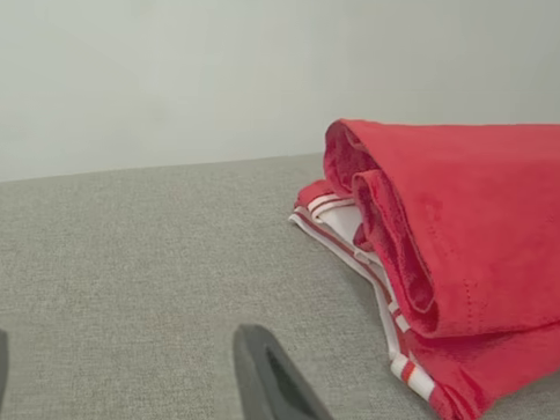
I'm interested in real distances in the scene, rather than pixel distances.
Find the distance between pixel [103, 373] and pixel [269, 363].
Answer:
14.4 centimeters
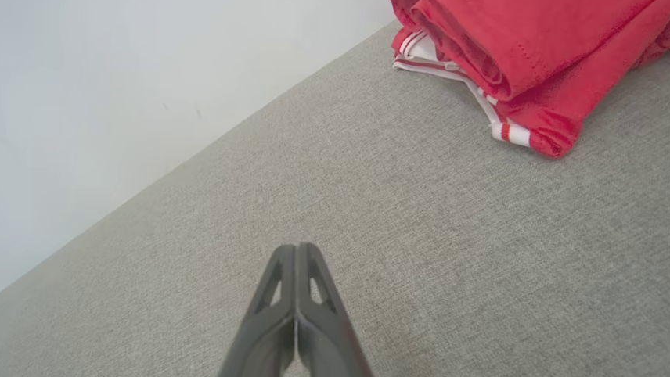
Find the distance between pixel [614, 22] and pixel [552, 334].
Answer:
14.0 centimeters
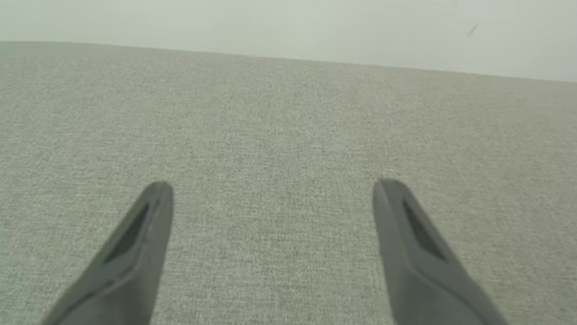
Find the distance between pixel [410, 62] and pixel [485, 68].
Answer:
10.2 centimeters
